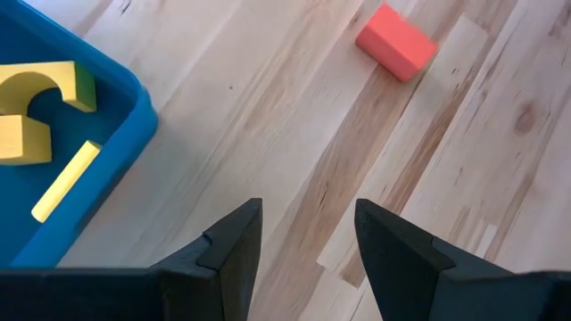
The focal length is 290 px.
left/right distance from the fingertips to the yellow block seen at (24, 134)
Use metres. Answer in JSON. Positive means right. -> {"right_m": -0.193}
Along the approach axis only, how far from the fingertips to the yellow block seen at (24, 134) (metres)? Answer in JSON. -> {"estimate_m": 0.096}
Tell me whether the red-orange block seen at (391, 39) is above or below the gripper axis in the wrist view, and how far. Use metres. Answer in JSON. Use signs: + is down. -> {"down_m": -0.071}
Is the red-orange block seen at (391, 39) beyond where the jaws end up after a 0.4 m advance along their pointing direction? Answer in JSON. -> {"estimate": false}
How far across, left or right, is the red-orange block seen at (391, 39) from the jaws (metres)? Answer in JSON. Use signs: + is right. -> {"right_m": 0.076}
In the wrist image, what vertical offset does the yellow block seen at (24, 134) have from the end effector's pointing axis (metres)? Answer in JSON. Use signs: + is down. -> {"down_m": -0.007}
